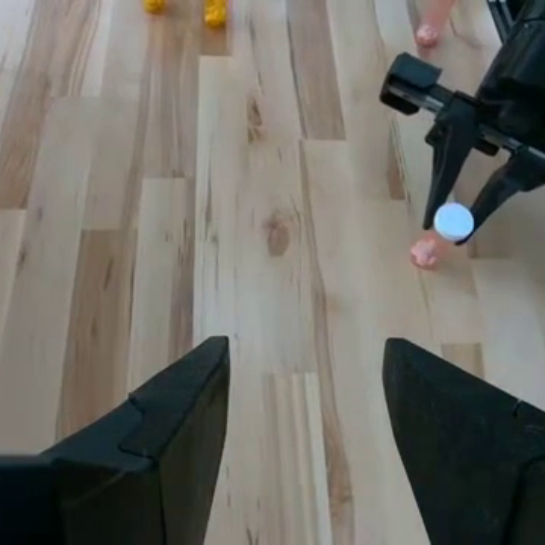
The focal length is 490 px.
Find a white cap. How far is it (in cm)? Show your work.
Position in the image: (454, 218)
Edges: (440, 207), (467, 235)
Size in pixels = √((467 − 440)² + (235 − 207)²) = 39 px
Real size ≈ 2.7 cm
Distance = focal length × real size / size in pixels = 490 × 2.7 / 39 = 33.9 cm
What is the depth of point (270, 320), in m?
0.361
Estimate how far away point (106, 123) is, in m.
0.424
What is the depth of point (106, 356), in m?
0.341
